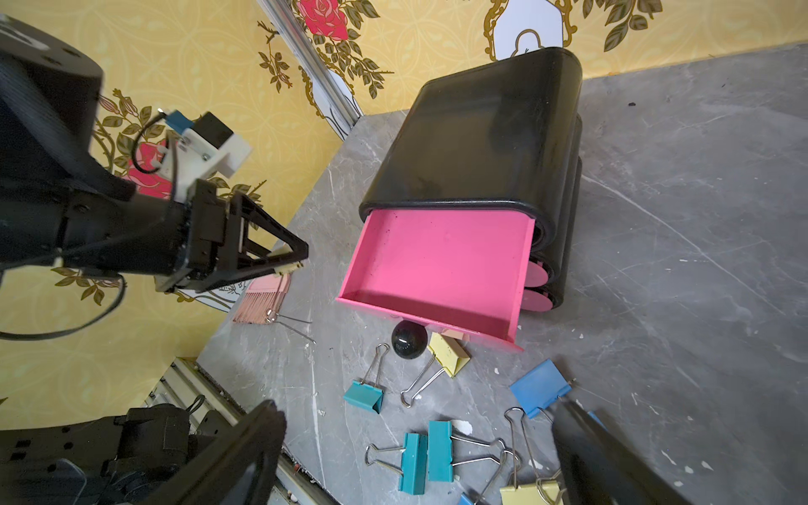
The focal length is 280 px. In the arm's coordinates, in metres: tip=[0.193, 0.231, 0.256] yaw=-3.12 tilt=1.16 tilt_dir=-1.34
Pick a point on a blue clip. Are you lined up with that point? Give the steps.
Blue clip: at (543, 386)
Where the gripper would land if lowered vertically: (522, 463)
Offset right in the picture ≈ 0.035 m
Offset up in the picture ≈ 0.058 m
Picture right, in the arm's axes = (cos(yaw), sin(yaw)) = (cos(-3.12), sin(-3.12)) = (-1.000, -0.022)
Picture up, in the arm's axes = (-sin(yaw), cos(yaw)) = (0.022, -1.000)
Move = offset right * picture right + offset up * picture up = 0.035 * (-1.000, -0.022) + 0.058 * (0.022, -1.000) = (-0.034, -0.059) m
New position = tip + move = (0.193, 0.231) + (-0.034, -0.059) = (0.159, 0.172) m
Distance to move = sqrt((-0.034)^2 + (-0.059)^2) = 0.068 m
Lined up (within 0.02 m)? 0.068 >= 0.02, so no
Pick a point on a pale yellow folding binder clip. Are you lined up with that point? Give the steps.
Pale yellow folding binder clip: at (447, 351)
Where the gripper would land if lowered vertically: (522, 463)
Offset right in the picture ≈ -0.061 m
Offset up in the picture ≈ 0.103 m
Picture right, in the arm's axes = (cos(yaw), sin(yaw)) = (cos(-3.12), sin(-3.12)) = (-1.000, -0.022)
Picture up, in the arm's axes = (-sin(yaw), cos(yaw)) = (0.022, -1.000)
Move = offset right * picture right + offset up * picture up = -0.061 * (-1.000, -0.022) + 0.103 * (0.022, -1.000) = (0.063, -0.102) m
New position = tip + move = (0.193, 0.231) + (0.063, -0.102) = (0.256, 0.129) m
Distance to move = sqrt(0.063^2 + (-0.102)^2) = 0.120 m
Lined up (within 0.02 m)? 0.120 >= 0.02, so no
